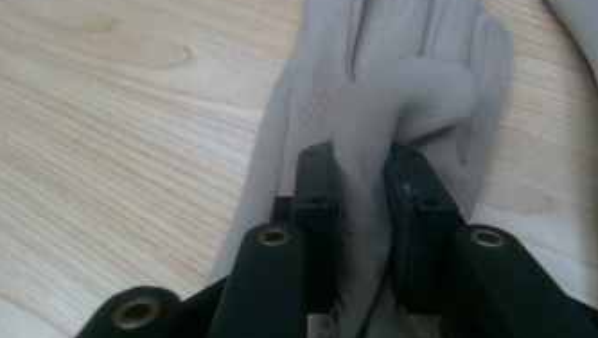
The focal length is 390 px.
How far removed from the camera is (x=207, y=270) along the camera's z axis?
0.113 metres

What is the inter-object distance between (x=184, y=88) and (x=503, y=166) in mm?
112

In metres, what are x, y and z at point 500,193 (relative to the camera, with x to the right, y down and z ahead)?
(0.059, 0.007, 0.110)

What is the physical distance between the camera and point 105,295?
0.378ft

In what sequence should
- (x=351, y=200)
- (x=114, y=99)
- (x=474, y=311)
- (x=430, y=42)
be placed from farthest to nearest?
1. (x=114, y=99)
2. (x=430, y=42)
3. (x=351, y=200)
4. (x=474, y=311)

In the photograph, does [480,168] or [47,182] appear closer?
[480,168]

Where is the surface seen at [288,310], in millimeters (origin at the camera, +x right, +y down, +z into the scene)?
(-1, 20, 54)

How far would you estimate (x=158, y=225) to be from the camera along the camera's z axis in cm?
12.3

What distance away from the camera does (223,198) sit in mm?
124

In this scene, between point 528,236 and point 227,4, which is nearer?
point 528,236

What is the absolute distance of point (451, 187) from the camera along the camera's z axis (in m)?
0.097

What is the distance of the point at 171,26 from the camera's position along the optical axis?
0.162 meters

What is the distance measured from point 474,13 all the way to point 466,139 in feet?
0.178

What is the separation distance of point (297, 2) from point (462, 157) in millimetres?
99

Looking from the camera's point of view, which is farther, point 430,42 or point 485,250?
point 430,42

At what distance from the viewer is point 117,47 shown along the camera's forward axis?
0.525ft

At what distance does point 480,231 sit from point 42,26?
0.627 ft

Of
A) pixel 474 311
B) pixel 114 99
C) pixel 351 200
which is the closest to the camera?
pixel 474 311

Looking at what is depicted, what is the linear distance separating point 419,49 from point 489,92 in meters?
0.025

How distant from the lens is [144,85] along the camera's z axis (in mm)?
149

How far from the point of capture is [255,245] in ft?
0.219

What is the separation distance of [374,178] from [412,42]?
5.3cm

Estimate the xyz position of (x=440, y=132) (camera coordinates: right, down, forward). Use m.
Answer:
(0.037, -0.010, 0.100)
